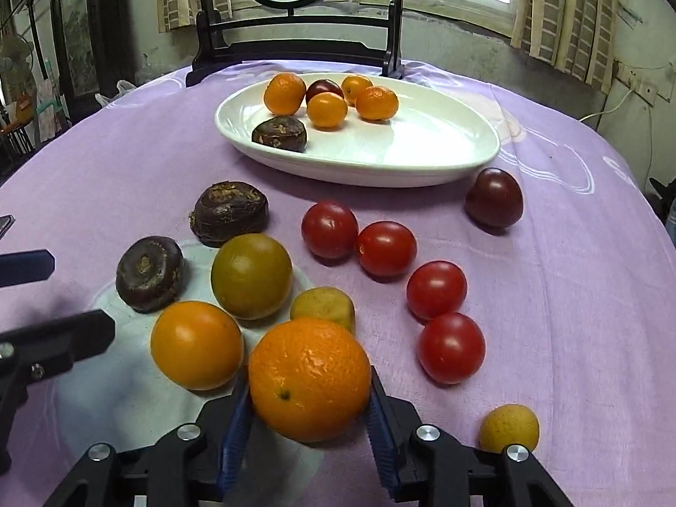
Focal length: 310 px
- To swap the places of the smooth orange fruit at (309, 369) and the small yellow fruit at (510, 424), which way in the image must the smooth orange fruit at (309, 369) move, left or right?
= right
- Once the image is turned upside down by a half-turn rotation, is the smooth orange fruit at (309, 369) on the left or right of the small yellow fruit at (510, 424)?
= right
